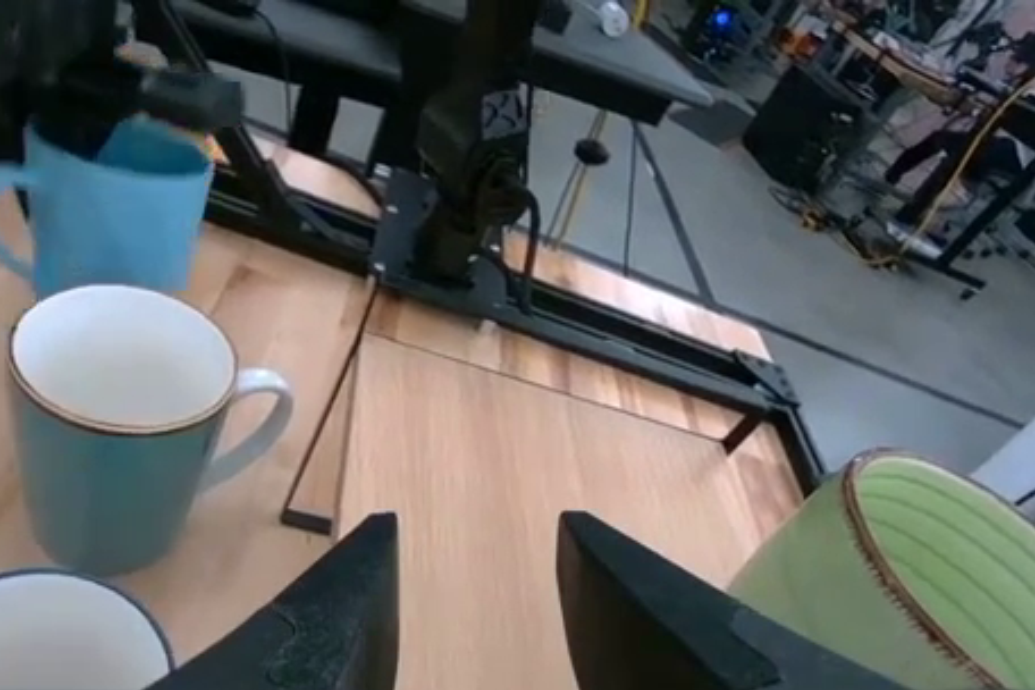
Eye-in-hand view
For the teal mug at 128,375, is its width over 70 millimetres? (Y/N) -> Y.
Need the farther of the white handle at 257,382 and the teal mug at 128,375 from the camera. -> The white handle.
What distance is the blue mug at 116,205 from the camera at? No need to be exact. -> ~355 millimetres.
